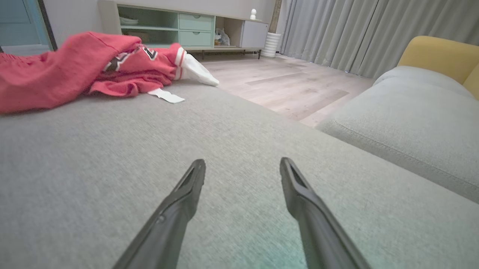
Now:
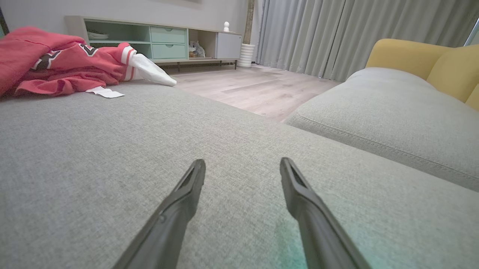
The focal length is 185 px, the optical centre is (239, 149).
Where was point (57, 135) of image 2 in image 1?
[148, 143]
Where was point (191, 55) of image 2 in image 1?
[216, 43]
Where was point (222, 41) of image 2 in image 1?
[248, 29]
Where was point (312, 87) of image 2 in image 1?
[338, 83]
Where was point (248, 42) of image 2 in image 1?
[274, 30]
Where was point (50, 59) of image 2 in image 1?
[118, 63]
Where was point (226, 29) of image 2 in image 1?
[252, 17]
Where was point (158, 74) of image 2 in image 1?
[204, 75]
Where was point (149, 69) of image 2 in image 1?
[197, 70]
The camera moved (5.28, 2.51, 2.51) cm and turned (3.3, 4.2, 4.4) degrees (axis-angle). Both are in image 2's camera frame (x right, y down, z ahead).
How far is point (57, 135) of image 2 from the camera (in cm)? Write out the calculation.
Same point in image 1: (148, 143)
Lens distortion: too large to triangulate
Estimated depth ~ 15.8 cm
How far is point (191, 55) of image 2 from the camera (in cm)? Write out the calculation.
Same point in image 1: (216, 43)
Lens distortion: small
With the camera's turn undone = (216, 43) rotated by (-3.3, -4.2, -4.4) degrees = (195, 58)
Parallax in x = 195 - 191 = 4 px, too small to triangulate
Estimated depth ~ 236.2 cm
